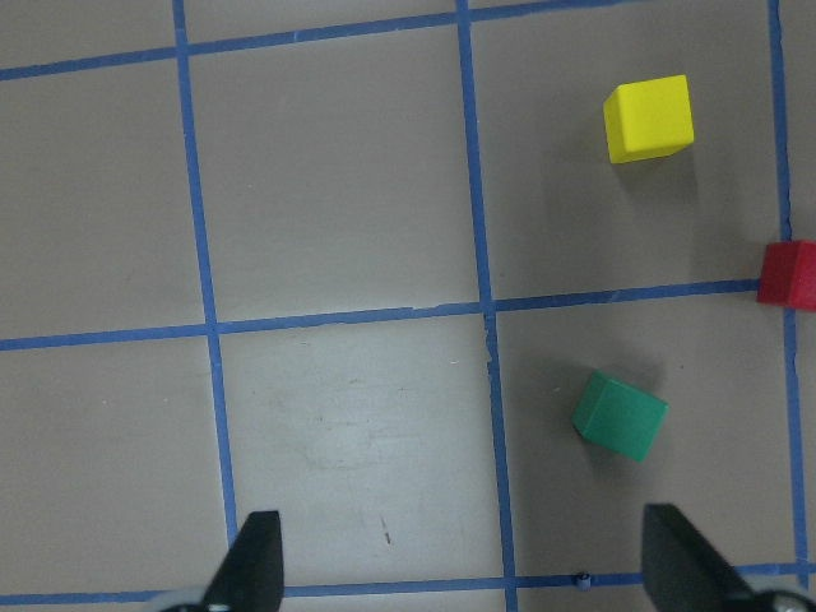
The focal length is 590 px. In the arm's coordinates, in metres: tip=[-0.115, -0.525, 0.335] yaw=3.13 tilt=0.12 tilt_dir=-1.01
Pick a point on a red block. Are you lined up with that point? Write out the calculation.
Red block: at (788, 268)
Going straight down, the gripper lands at: (457, 372)
Gap right in the image ≈ 0.245 m
Gap up in the image ≈ 0.078 m
Image right, in the arm's axes = (cos(yaw), sin(yaw)) = (cos(3.13), sin(3.13)) = (-1.000, 0.012)
Image up, in the arm's axes = (-sin(yaw), cos(yaw)) = (-0.012, -1.000)
Move = gap right × image right + gap up × image up = 0.245 × (-1.000, 0.012) + 0.078 × (-0.012, -1.000) = (-0.246, -0.075) m
New position = tip + move = (-0.115, -0.525) + (-0.246, -0.075) = (-0.361, -0.600) m
Length of the move = √((-0.246)² + (-0.075)²) = 0.257 m
Lined up (within 0.02 m)? 0.257 ≥ 0.02, so no
